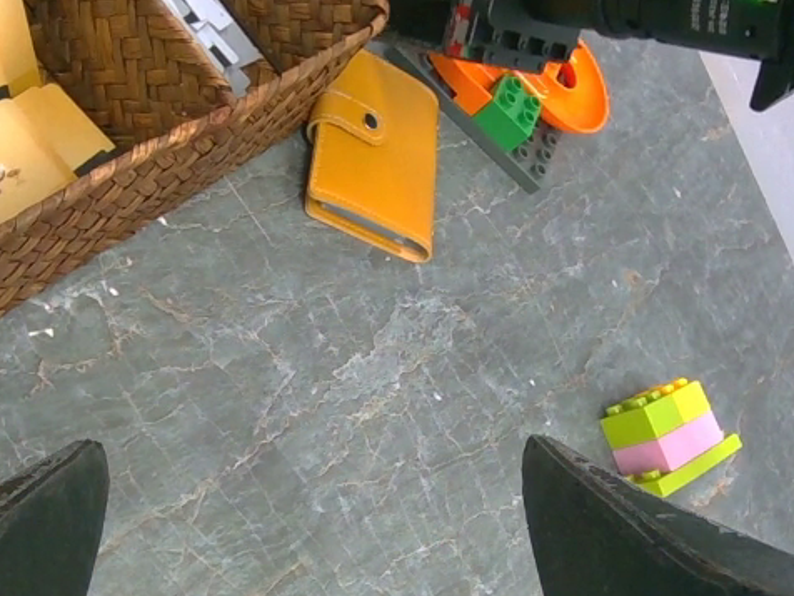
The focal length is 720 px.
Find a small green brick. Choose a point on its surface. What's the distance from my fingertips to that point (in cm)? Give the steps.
Where the fingertips would meet: at (312, 456), depth ~ 14.9 cm
Small green brick: at (509, 114), depth ~ 42.2 cm
Forward = object depth - fingertip depth = 42.2 - 14.9 = 27.3 cm
Right of the fingertips ~ 11.2 cm
Down from the fingertips ~ -16.6 cm
Distance = sqrt(forward**2 + right**2 + down**2) = sqrt(27.3**2 + 11.2**2 + (-16.6)**2) = 33.9 cm
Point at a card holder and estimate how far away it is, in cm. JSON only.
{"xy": [371, 129], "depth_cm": 36.4}
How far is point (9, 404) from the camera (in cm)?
25.5
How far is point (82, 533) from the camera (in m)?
0.133
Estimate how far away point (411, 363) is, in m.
0.360
